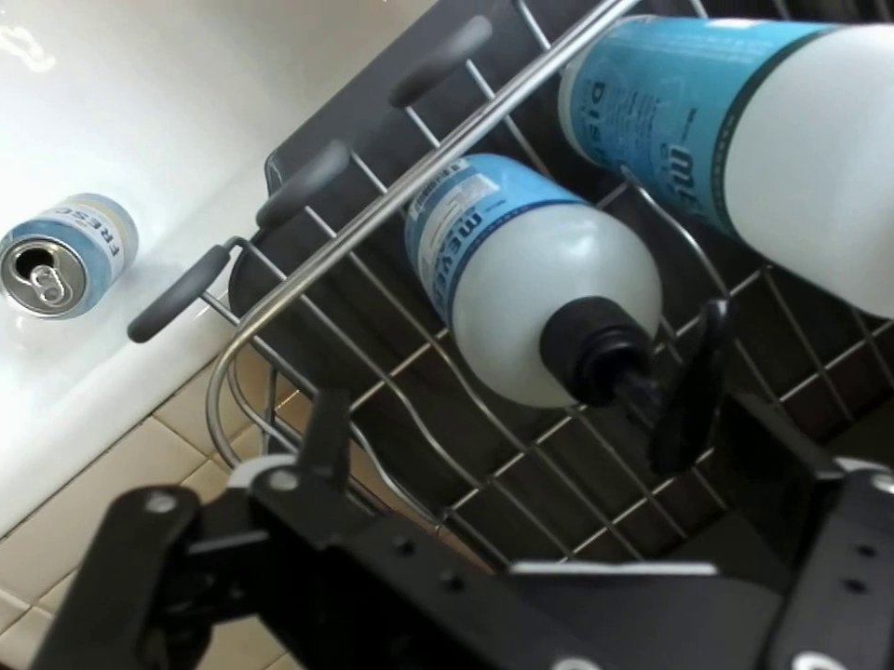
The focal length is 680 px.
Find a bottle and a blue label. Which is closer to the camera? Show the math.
Bottle: pixel (535, 271), depth ≈ 20.1 cm
Blue label: pixel (486, 189), depth ≈ 24.6 cm
Compare the depths: 20.1 < 24.6
Answer: bottle
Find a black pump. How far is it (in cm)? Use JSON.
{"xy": [594, 342], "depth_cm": 18.0}
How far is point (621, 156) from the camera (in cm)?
25.1
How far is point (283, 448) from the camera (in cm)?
31.0
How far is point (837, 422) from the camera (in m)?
0.411
